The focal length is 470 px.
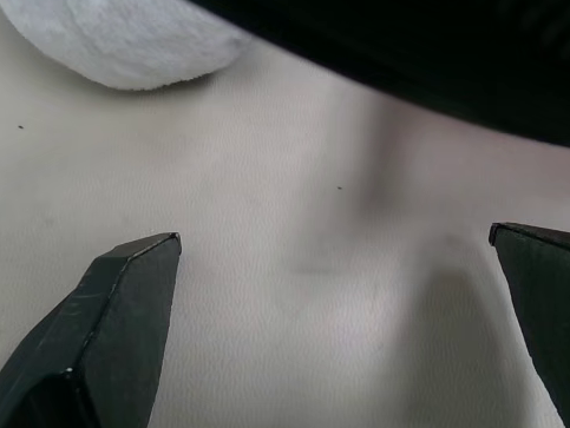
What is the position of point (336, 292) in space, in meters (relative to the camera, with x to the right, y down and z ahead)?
(0.012, 0.018, 0.108)

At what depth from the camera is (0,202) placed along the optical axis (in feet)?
0.387

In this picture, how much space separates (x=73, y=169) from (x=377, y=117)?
0.286 ft

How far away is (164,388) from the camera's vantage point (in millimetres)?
95

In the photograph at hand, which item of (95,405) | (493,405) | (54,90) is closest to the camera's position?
(95,405)

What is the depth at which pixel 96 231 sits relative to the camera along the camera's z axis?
0.379 ft

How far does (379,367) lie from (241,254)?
0.040 meters

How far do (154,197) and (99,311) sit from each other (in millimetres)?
58

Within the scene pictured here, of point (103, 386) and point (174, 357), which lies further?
point (174, 357)

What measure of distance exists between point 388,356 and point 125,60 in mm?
94

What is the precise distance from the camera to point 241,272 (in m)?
0.110

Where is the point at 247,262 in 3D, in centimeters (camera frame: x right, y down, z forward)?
(-0.9, 1.1, 11.1)

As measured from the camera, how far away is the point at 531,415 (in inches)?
3.70

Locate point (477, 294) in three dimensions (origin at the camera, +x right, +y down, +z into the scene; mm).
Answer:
(45, 19, 109)

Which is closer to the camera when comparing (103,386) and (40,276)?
(103,386)

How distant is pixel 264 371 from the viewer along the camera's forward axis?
0.098m

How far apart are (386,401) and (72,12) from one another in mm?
111

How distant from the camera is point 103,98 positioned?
13.7cm

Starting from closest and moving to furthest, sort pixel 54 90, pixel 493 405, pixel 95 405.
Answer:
pixel 95 405 < pixel 493 405 < pixel 54 90

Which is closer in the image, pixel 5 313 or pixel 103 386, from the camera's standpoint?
pixel 103 386

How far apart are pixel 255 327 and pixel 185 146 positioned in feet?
0.183

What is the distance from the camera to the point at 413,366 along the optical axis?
10.0cm

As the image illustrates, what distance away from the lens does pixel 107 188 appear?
0.122 metres
